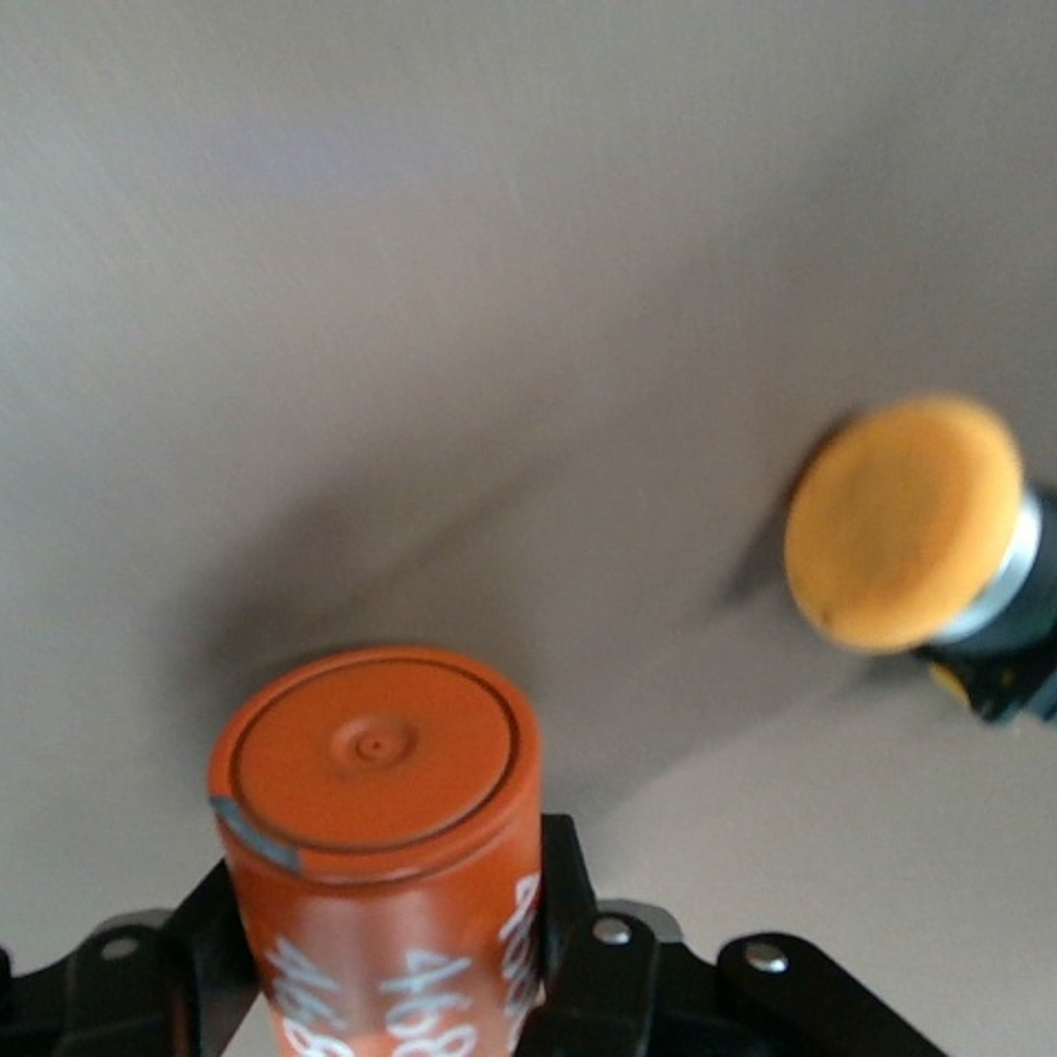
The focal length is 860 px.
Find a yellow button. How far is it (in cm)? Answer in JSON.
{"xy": [903, 511], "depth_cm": 12.9}
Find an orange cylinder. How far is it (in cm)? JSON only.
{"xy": [375, 780], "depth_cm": 11.3}
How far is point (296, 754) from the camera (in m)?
0.118
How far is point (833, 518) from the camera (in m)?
0.138
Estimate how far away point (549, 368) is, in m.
0.130
